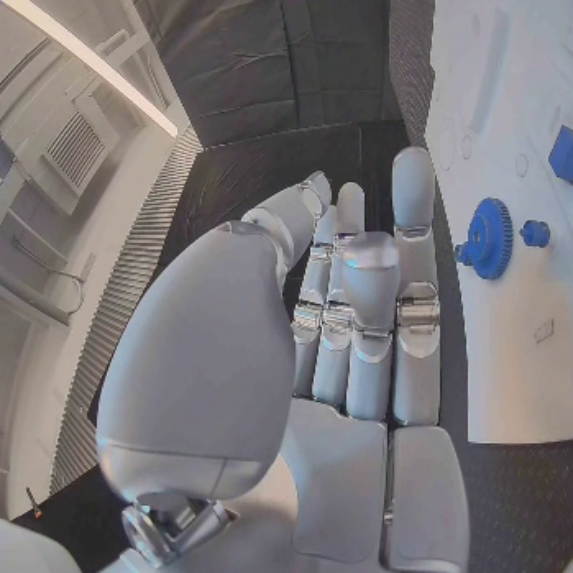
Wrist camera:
the spot at pixel (414,133) depth value (mm)	387
lens-to-spot at pixel (440,215) distance (mm)	292
depth at the spot at pixel (138,125) (mm)	1930
distance camera to the spot at pixel (109,343) (mm)	958
